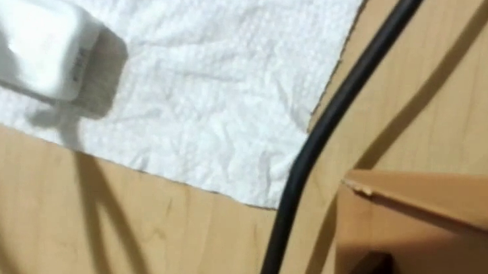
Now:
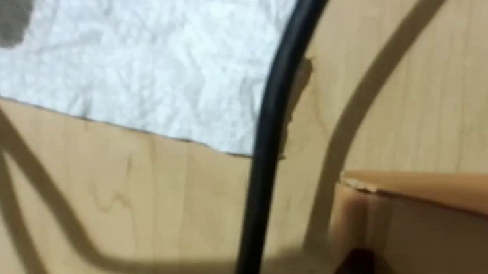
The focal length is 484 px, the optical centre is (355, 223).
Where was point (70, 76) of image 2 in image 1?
[135, 141]
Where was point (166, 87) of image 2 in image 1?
[205, 153]
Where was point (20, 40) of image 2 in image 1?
[103, 114]
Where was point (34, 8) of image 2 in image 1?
[116, 92]
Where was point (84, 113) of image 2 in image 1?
[142, 167]
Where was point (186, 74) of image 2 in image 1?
[221, 145]
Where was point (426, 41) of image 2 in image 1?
[402, 132]
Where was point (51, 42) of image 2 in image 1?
[124, 115]
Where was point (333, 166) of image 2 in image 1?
[324, 219]
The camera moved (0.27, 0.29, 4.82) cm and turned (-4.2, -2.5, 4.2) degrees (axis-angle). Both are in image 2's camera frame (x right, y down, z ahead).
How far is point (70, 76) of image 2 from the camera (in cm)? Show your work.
Same point in image 1: (135, 141)
Lens distortion: small
Corrected for the turn = (135, 141) rotated by (4.2, 2.5, -4.2) degrees = (151, 122)
Parallax in x = 151 - 70 = 81 px
Pixels from centre = 151 - 355 = -204 px
Depth = (focal length · move right - pixels from centre · move ahead) / parallax = (484 · 0.27 - (-204) · 4.82) / 81 = (130.68 - (-983.28)) / 81 = 1113.96 / 81 = 13.8 cm
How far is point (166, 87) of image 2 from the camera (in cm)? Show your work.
Same point in image 1: (205, 153)
Lens distortion: small
Corrected for the turn = (205, 153) rotated by (4.2, 2.5, -4.2) degrees = (220, 128)
Parallax in x = 220 - 166 = 54 px
Pixels from centre = 220 - 355 = -135 px
Depth = (focal length · move right - pixels from centre · move ahead) / parallax = (484 · 0.27 - (-135) · 4.82) / 54 = (130.68 - (-650.7)) / 54 = 781.38 / 54 = 14.5 cm
